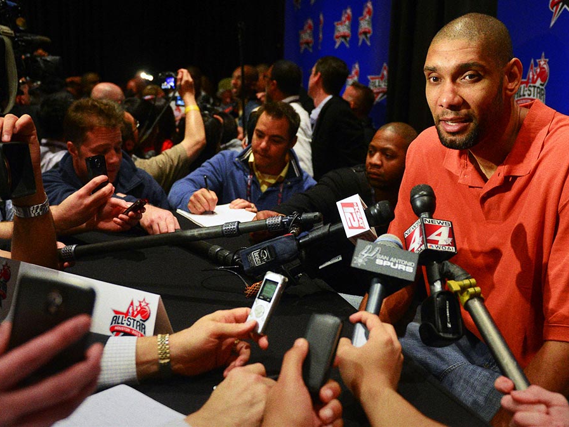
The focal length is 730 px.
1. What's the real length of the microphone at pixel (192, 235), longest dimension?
About 0.48 m
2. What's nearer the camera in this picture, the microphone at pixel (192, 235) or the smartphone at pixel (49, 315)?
The smartphone
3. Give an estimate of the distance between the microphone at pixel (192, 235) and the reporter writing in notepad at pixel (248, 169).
About 1.08 m
